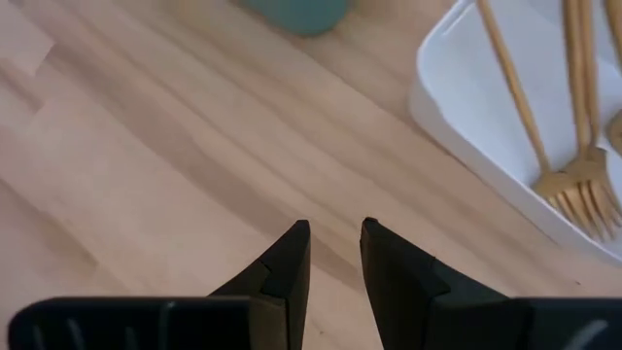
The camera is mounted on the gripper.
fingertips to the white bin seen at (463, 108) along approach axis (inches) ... 5.9
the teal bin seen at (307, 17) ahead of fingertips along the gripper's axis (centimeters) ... 18.0
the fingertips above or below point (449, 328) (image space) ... above
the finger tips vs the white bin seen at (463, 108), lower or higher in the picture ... lower
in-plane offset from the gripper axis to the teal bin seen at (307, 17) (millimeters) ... left: 12 / up: 85
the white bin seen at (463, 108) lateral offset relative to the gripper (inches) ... right: 4.3
